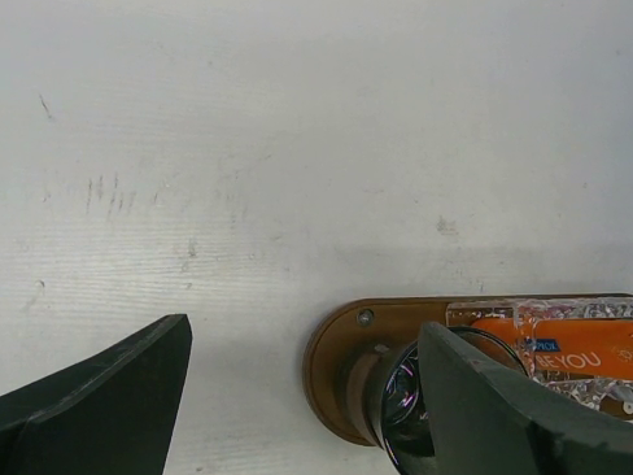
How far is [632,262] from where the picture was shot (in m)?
0.44

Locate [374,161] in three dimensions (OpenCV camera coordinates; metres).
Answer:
(0.044, -0.057, 0.393)

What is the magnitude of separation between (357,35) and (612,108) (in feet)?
0.80

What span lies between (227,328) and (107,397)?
0.845ft

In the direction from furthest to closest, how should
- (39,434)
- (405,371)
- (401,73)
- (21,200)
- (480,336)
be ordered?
(401,73) > (21,200) > (405,371) > (480,336) > (39,434)

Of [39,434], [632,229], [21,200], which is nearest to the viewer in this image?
[39,434]

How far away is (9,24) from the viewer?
340 millimetres

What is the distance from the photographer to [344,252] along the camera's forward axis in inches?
14.83

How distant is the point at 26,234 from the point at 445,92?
324mm

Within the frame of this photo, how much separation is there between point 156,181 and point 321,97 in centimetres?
13.6

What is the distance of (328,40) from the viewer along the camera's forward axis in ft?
1.30

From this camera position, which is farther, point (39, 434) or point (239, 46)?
point (239, 46)

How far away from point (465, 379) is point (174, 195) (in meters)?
0.29

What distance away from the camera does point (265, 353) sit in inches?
13.86

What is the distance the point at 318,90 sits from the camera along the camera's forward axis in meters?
0.39

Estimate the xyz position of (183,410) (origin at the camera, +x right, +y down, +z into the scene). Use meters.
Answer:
(-0.089, 0.116, 0.333)

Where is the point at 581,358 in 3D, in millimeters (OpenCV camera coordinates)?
(140, 64, 262)

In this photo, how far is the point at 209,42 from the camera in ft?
1.22

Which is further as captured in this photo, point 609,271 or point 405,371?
point 609,271

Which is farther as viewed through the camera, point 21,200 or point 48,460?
point 21,200

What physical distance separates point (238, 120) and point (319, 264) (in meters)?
0.12

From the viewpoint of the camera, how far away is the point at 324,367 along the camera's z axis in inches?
13.16

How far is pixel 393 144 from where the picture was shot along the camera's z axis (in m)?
0.40
